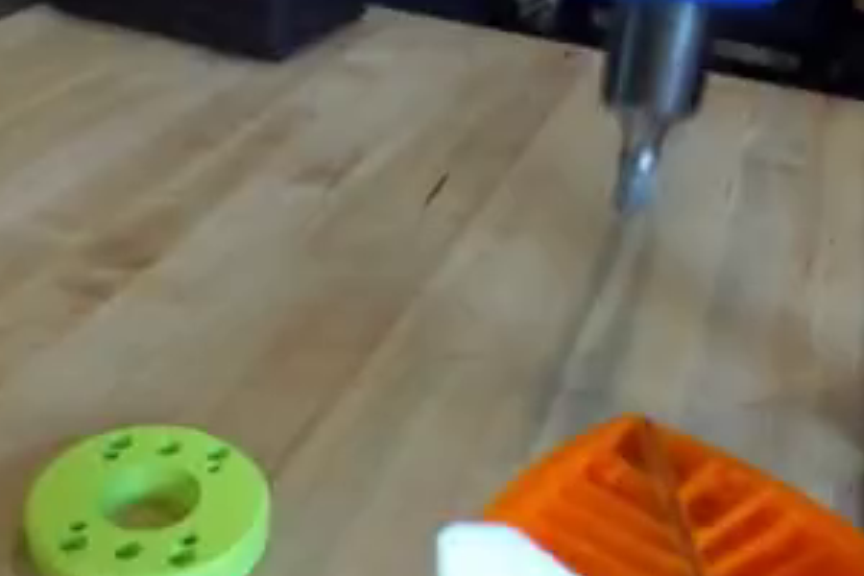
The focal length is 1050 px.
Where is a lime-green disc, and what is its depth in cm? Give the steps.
Location: (151, 499)
Opposite edges: (24, 521), (266, 521)
Apparent size = 266 - 24 = 242 px
True size ~ 8.7 cm
Depth = focal length * true size / apparent size = 1050 * 8.7 / 242 = 37.7 cm
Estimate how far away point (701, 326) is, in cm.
56.7
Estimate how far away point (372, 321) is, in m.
0.544
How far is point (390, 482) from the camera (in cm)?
44.1
